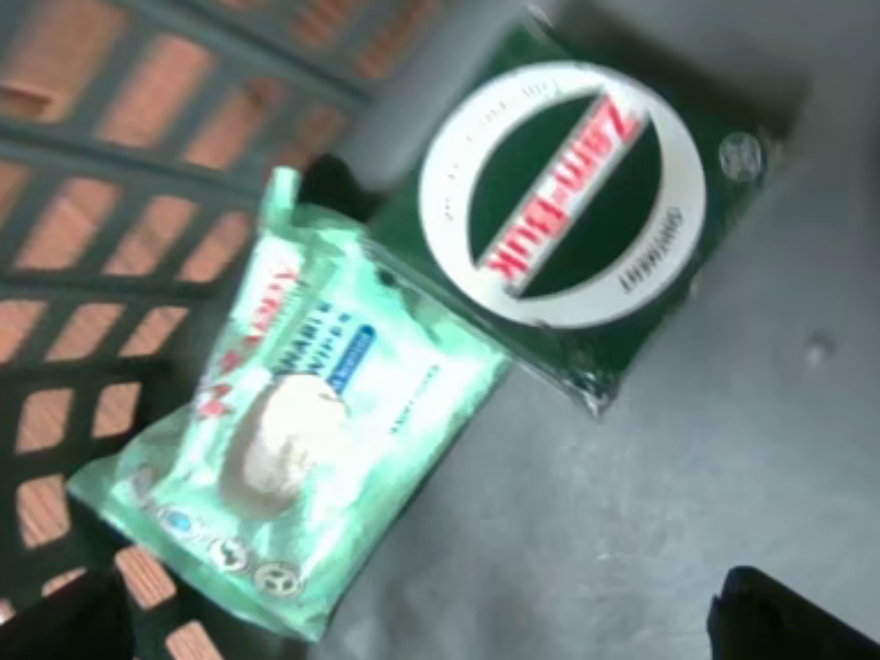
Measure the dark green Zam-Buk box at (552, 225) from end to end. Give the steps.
Real span ≈ 6.5 cm
Endpoints: (482, 327), (656, 76)
Span in the image = √((656 − 482)² + (327 − 76)²) = 305 px
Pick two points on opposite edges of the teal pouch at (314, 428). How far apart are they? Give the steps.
Real span ≈ 6.2 cm
Endpoints: (213, 357), (410, 496)
Span in the image = √((410 − 213)² + (496 − 357)²) = 241 px
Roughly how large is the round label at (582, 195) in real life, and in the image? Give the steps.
Real span ≈ 5.8 cm
Endpoints: (421, 195), (704, 195)
Span in the image = 704 − 421 = 283 px
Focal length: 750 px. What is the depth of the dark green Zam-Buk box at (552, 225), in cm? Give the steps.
Depth = focal length × real span / span in the image = 750 × 6.5 / 305 = 16.0 cm
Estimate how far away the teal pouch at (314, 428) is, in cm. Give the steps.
Depth = focal length × real span / span in the image = 750 × 6.2 / 241 = 19.3 cm
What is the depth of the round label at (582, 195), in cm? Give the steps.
Depth = focal length × real span / span in the image = 750 × 5.8 / 283 = 15.4 cm
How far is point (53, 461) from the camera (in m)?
0.211
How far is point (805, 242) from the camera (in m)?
0.168
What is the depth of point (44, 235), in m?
0.163
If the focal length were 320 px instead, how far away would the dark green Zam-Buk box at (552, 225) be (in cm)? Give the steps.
Depth = focal length × real span / span in the image = 320 × 6.5 / 305 = 6.8 cm
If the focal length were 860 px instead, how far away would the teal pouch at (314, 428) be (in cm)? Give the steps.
Depth = focal length × real span / span in the image = 860 × 6.2 / 241 = 22.1 cm
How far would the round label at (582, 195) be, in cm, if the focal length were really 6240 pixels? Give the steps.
Depth = focal length × real span / span in the image = 6240 × 5.8 / 283 = 127.9 cm
